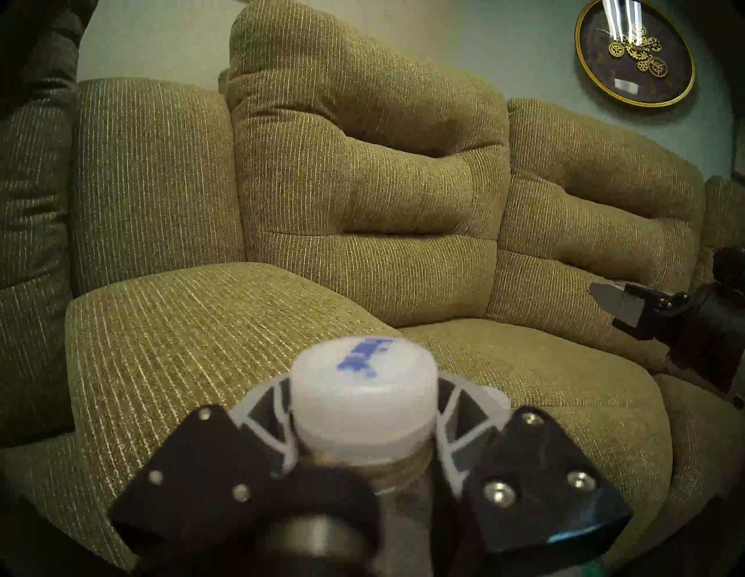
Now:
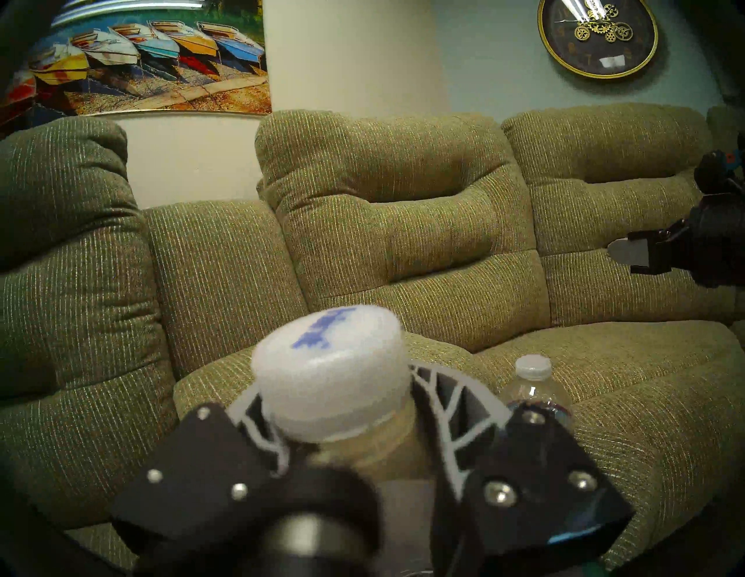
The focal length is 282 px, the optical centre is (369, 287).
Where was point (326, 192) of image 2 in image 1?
[299, 107]
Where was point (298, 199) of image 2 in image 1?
[263, 104]
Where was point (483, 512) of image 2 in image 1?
on the gripper
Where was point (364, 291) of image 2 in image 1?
[313, 236]
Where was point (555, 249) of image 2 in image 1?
[514, 246]
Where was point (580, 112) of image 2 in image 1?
[588, 122]
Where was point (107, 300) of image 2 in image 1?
[14, 190]
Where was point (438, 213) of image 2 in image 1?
[416, 172]
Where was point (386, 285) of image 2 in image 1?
[338, 235]
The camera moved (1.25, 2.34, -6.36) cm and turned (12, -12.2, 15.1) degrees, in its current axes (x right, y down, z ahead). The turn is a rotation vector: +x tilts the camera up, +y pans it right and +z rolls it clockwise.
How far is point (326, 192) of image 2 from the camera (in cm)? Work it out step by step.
In image 1: (299, 107)
Lens distortion: too large to triangulate
Depth by eye ≈ 61.8 cm
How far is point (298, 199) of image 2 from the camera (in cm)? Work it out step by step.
In image 1: (263, 104)
Lens distortion: too large to triangulate
Depth by eye ≈ 61.9 cm
